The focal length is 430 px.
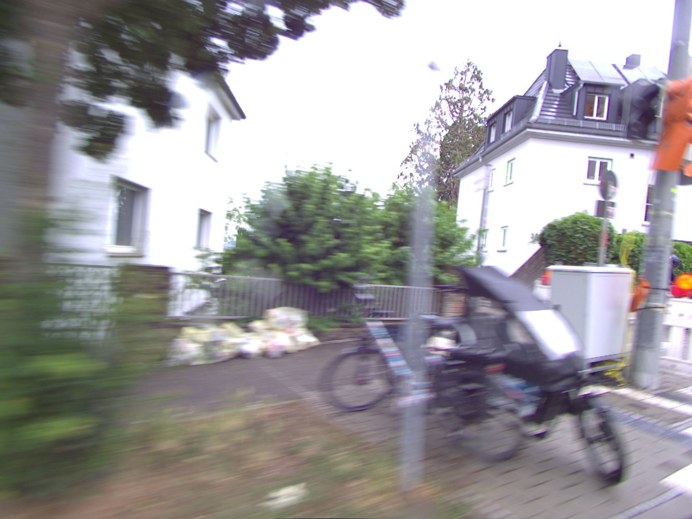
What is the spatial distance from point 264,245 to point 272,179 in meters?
1.19

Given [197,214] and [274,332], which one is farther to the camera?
[197,214]

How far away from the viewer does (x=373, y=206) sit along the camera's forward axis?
8.29 m

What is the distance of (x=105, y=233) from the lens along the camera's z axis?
778 centimetres

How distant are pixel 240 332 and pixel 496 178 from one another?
18.2 meters

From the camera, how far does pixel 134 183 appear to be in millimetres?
8688

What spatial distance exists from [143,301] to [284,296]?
437cm

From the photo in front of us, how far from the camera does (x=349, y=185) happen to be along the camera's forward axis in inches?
301

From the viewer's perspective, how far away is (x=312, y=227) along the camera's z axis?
21.3 ft

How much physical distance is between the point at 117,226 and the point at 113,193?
2.22 ft

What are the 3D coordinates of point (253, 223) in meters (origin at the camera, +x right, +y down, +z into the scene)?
(-1.50, -0.56, 6.85)

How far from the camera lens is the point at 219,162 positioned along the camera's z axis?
14.5m

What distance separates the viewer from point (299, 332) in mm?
6486

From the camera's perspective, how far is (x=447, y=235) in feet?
31.1

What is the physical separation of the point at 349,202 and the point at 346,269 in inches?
54.4

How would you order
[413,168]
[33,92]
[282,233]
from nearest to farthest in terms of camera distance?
[33,92] → [413,168] → [282,233]

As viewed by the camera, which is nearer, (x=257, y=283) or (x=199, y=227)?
(x=257, y=283)

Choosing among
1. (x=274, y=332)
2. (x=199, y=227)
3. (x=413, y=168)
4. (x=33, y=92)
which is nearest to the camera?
(x=33, y=92)

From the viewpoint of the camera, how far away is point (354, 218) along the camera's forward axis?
7.93 m

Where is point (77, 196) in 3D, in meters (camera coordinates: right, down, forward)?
(-1.31, -0.30, 2.02)

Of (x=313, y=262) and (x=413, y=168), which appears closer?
(x=413, y=168)

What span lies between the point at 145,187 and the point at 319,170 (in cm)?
400

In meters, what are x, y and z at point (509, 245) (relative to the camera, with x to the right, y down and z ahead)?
(7.14, -0.57, 18.95)
